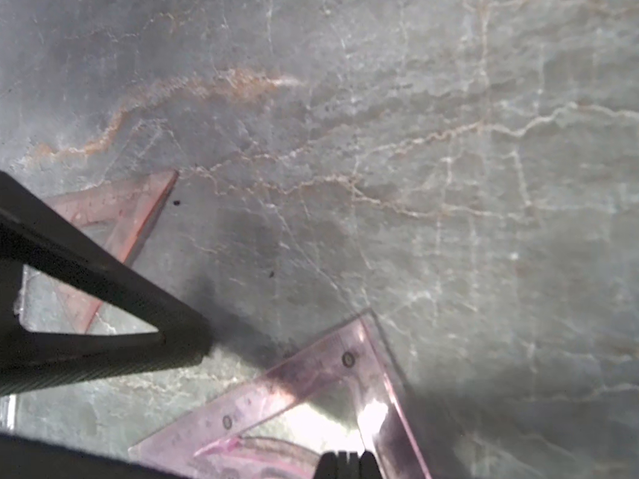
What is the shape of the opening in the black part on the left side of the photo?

The opening is roughly triangular, narrowing to the right.

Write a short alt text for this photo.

Translucent set squares on grey stone

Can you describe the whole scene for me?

Two see-through pinkish set squares lie on a grey, stone-like surface with pale and rusty veins. A black gripper part reaches in from the left and partly covers one of them. Light shines brightly on the set square at the bottom.

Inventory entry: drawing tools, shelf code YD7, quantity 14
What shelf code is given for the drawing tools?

YD7

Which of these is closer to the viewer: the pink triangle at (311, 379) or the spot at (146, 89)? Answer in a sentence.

Out of the pink triangle at (311, 379) and the spot at (146, 89), closest to the camera is the pink triangle at (311, 379).

